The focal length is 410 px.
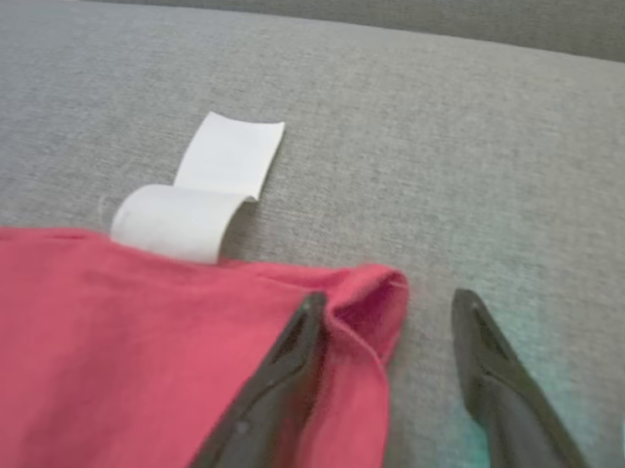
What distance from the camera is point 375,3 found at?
0.951ft

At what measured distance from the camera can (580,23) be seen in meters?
0.254

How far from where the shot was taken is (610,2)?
243 mm

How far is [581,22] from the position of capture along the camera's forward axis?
25.4 cm

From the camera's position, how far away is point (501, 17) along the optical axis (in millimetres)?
268

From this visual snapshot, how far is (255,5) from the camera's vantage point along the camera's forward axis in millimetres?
316

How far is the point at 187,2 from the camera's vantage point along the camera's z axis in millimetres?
331
